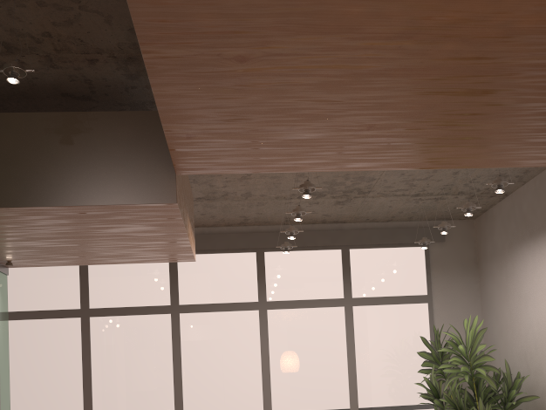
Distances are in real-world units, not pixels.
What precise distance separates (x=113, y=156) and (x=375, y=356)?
201 inches

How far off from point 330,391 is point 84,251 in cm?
387

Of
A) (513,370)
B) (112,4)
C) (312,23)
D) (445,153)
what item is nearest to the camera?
(312,23)

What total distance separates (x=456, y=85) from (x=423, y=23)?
67cm

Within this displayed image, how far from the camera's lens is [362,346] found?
29.4 ft

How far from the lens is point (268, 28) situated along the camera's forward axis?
9.69 ft

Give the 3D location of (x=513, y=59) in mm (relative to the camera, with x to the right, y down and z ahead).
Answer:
(1004, -600, 3290)

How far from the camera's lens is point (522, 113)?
394 cm

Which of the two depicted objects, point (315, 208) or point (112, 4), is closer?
point (112, 4)

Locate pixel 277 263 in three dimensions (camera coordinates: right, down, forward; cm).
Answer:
(6, 69, 915)

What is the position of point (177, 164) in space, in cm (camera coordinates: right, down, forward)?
(-55, -23, 457)

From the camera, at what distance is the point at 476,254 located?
9.30m

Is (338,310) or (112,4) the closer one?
(112,4)

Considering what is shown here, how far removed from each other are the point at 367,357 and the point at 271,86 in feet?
19.7

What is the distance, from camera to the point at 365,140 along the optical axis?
427 cm

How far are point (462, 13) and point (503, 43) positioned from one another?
34 centimetres

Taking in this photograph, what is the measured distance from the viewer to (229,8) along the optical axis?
2.80 meters

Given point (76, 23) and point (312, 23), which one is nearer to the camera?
point (312, 23)

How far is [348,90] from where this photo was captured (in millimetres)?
3557

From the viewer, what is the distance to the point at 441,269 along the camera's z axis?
9.23 metres

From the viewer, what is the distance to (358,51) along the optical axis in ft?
10.4

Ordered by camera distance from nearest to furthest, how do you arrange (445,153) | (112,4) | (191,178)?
(112,4) < (445,153) < (191,178)

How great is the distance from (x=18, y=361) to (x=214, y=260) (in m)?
2.50
